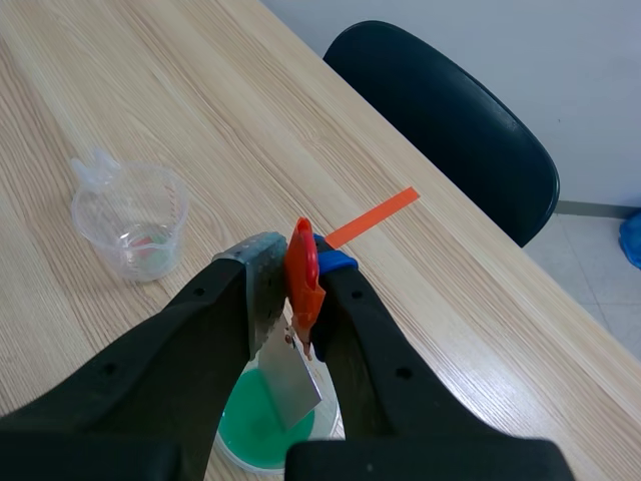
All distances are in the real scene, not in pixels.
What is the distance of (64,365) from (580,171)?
61.29 inches

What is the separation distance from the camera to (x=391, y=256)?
0.470 metres

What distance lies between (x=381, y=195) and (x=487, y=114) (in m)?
0.198

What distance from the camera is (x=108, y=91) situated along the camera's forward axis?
0.510 meters

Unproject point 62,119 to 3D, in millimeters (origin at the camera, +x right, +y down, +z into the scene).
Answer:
(-322, -144, 472)

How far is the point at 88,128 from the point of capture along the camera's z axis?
47.3 cm

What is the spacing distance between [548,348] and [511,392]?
0.080 meters

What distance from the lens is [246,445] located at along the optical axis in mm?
322

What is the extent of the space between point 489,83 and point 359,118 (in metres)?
0.632

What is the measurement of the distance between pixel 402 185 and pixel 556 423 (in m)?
0.325

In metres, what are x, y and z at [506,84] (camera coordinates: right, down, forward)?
(0.480, -0.409, 1.036)

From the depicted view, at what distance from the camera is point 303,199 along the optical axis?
0.487 m

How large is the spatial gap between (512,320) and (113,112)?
555 mm

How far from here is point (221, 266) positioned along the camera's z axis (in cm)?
10.2

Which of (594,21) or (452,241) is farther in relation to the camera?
(594,21)

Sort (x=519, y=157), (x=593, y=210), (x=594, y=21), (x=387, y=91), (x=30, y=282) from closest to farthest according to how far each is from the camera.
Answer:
(x=30, y=282) < (x=519, y=157) < (x=387, y=91) < (x=594, y=21) < (x=593, y=210)

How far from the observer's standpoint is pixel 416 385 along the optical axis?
0.206 ft

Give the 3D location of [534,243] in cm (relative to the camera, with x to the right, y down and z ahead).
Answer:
(78.8, 1.9, 147.4)

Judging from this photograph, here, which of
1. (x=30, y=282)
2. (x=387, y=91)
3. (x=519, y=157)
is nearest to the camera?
(x=30, y=282)

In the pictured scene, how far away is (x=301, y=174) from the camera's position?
0.507 m

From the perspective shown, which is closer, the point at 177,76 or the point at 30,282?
the point at 30,282

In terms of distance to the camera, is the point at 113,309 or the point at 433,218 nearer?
the point at 113,309

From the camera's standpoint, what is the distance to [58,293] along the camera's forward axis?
36.7 cm
